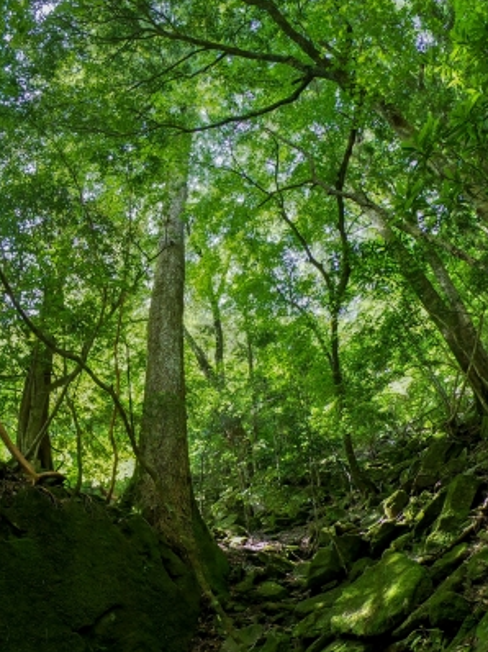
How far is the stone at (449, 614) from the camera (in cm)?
449.6
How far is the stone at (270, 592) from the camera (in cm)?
688.3
